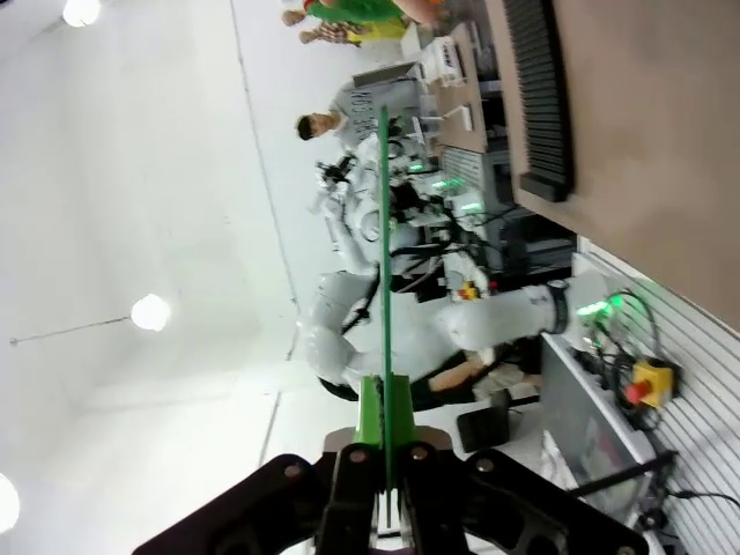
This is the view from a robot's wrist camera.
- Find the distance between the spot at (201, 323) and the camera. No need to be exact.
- Close to 18 ft.
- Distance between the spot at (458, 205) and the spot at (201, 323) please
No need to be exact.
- Roughly 15 ft.
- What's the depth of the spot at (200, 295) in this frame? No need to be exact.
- Looks like 18 ft.
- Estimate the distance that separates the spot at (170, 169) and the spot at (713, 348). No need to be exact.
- 18 ft or so.
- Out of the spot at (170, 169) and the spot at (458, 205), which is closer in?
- That's the spot at (458, 205).
